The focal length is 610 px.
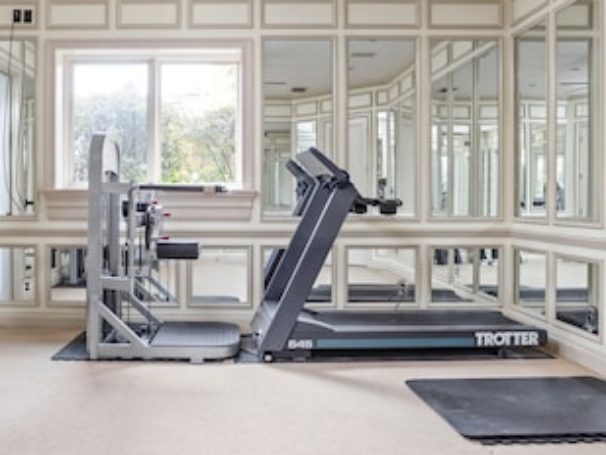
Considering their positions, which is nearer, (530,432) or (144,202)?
(530,432)

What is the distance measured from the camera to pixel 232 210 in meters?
5.92

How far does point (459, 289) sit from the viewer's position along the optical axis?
6.28 m

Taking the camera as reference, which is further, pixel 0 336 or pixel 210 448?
pixel 0 336

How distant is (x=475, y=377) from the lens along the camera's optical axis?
4.60m

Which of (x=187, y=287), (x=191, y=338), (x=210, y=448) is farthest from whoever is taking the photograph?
(x=187, y=287)

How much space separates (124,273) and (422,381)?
2.57m

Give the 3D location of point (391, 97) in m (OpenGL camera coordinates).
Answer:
(0.85, 1.31, -6.17)

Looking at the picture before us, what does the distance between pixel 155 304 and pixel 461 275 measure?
305 cm

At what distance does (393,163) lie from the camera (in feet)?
20.6

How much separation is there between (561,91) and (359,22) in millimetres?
1941

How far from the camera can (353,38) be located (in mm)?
5978

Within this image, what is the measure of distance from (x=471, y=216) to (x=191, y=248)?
284cm

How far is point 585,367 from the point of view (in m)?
4.96

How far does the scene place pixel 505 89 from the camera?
20.1ft

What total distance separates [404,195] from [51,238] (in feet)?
11.6

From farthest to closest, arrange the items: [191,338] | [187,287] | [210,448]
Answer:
[187,287] > [191,338] > [210,448]

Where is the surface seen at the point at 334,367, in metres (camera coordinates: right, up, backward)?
(0.22, -1.07, -4.77)

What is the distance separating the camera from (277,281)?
5448 millimetres

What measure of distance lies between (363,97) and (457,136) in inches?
39.2

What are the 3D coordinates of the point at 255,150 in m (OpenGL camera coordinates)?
(-0.48, 0.77, -5.95)

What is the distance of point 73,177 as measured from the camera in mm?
5967

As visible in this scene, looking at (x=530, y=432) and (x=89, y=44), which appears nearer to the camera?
(x=530, y=432)
